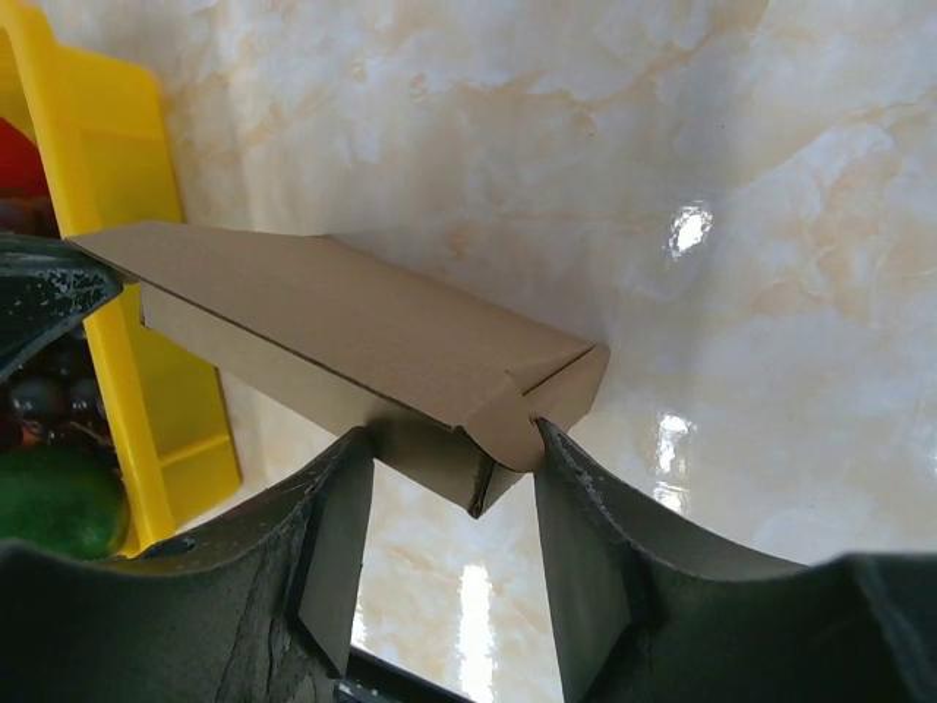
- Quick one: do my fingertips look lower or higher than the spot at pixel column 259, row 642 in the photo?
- Higher
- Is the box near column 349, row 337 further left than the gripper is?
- Yes
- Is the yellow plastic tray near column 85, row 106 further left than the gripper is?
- Yes
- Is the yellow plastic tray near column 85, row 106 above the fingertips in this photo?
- Yes
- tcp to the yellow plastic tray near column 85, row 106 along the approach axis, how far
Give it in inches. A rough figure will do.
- 6 inches
